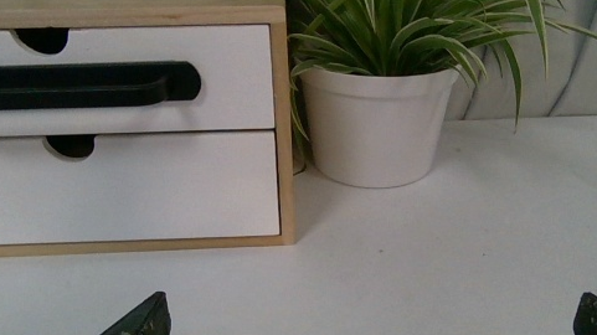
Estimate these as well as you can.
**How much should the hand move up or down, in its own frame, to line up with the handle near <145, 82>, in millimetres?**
Go 37 millimetres down.

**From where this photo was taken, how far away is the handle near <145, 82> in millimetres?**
The handle near <145, 82> sits about 350 millimetres away.

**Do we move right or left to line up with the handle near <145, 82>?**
Left.

